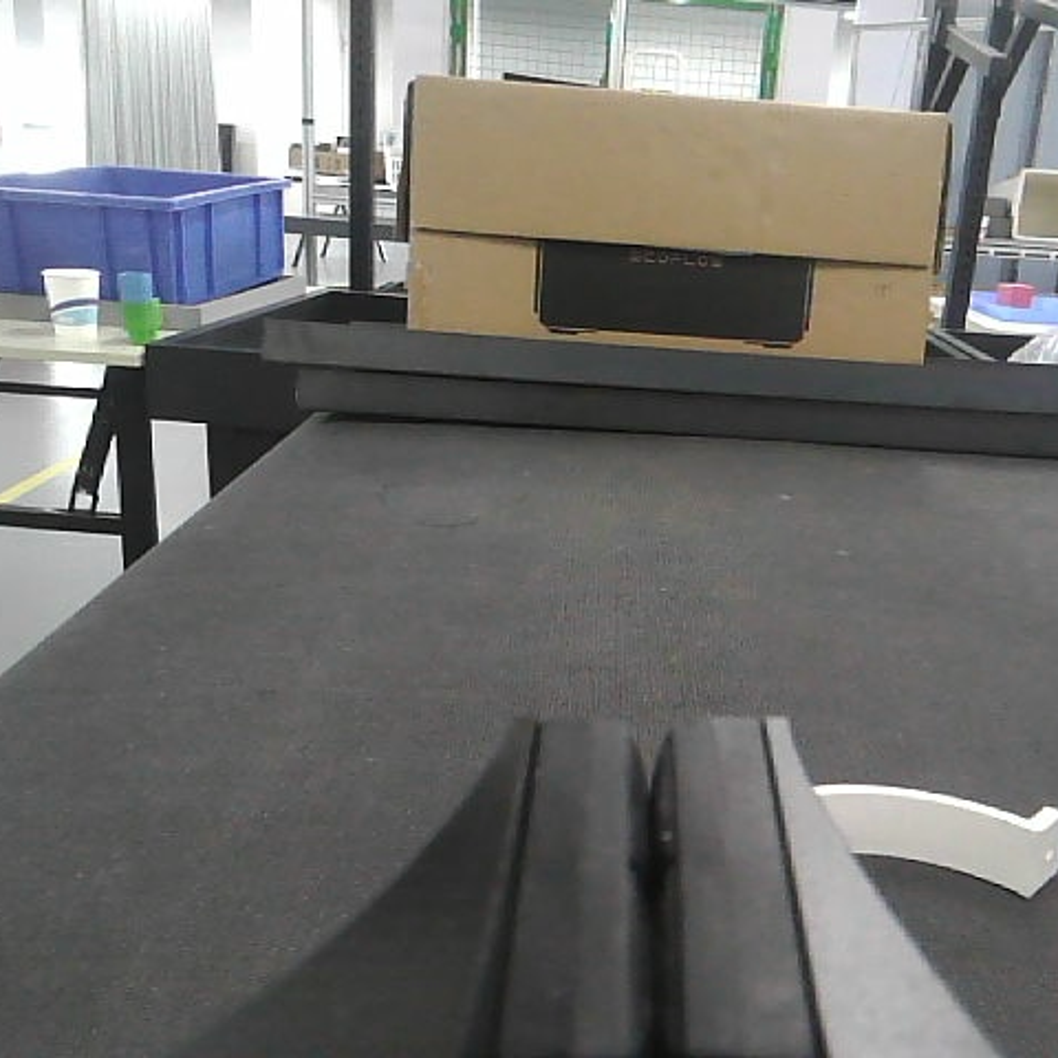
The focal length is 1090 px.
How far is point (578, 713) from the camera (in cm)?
47.8
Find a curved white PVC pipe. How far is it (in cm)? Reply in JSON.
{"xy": [975, 838], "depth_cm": 37.9}
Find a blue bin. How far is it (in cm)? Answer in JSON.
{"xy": [197, 230], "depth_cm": 149.3}
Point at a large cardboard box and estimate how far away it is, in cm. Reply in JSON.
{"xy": [589, 214], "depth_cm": 92.1}
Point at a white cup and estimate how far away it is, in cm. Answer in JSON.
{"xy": [73, 287], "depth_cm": 136.0}
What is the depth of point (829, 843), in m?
0.091
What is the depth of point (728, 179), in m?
0.918
